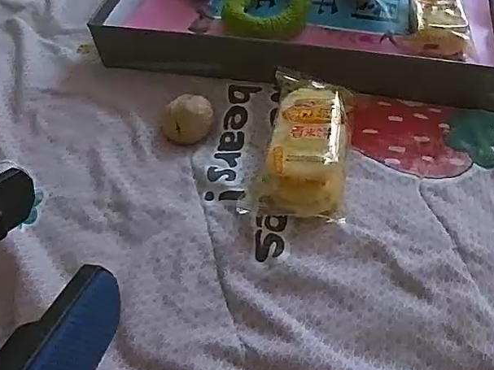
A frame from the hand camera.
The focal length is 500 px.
In the camera's image, would moving the walnut at (x=189, y=117) straight to the left head it toward the yellow snack pack at (x=307, y=152)? -> no
Would pushing the yellow snack pack at (x=307, y=152) to the left, as seen from the camera, move it toward the walnut at (x=189, y=117)? -> yes
